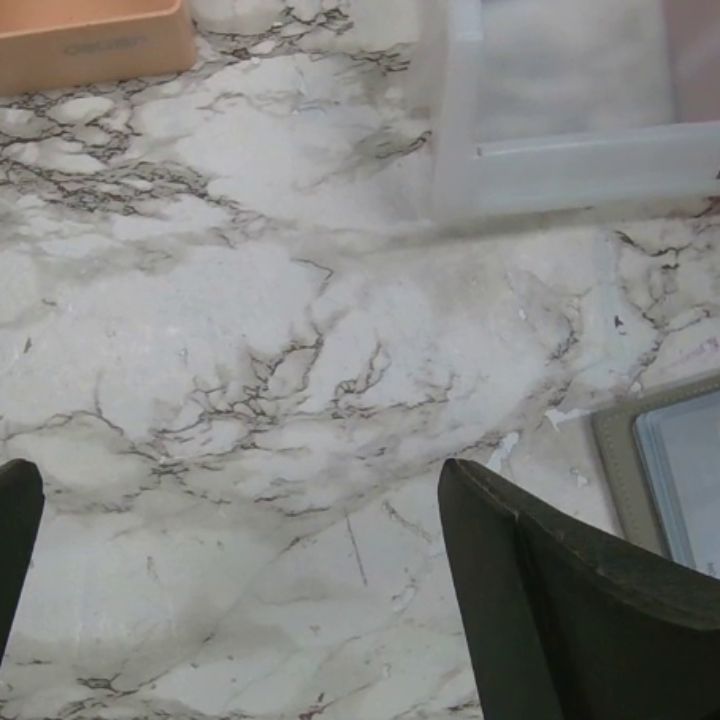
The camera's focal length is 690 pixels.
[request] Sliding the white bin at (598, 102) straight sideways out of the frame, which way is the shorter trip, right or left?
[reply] right
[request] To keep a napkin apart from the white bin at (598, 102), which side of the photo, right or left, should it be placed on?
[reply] left
